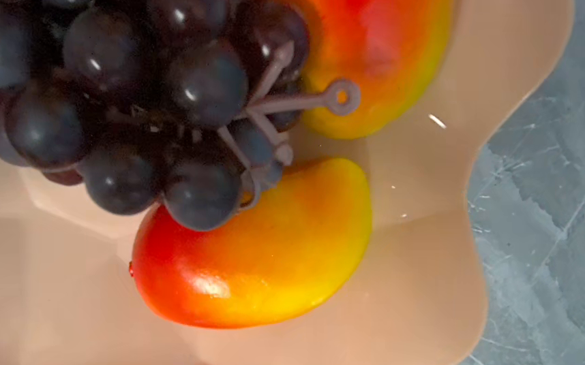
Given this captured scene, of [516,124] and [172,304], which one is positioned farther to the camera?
[516,124]

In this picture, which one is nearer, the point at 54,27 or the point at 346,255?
the point at 54,27

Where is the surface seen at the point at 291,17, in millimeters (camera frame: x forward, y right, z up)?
(107, -1, 34)

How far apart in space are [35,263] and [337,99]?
4.99 inches

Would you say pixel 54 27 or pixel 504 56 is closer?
pixel 54 27

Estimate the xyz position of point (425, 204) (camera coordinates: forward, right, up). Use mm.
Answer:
(168, 45, -8)

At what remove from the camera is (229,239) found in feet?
0.439

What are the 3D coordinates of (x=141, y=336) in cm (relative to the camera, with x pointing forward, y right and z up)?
(17.2, -6.0, -5.7)

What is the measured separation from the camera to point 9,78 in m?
0.102

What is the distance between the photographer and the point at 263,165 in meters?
0.113

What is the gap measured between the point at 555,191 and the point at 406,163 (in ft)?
0.422

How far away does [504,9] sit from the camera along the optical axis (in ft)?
0.471

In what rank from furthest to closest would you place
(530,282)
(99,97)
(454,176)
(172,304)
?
(530,282) > (454,176) > (172,304) > (99,97)

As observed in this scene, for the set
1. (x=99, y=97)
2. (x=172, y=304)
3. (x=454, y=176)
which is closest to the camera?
(x=99, y=97)

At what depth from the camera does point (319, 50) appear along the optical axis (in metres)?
0.118

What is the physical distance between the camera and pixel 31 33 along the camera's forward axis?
10.3cm

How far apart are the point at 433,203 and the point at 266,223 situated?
2.50 inches

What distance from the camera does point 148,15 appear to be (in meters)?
0.101

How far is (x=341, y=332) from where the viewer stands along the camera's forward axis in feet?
0.571

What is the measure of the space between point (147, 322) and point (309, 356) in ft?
0.211

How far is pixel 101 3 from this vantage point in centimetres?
10.7

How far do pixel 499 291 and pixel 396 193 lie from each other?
12.7cm

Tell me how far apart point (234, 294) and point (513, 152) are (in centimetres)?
16.5
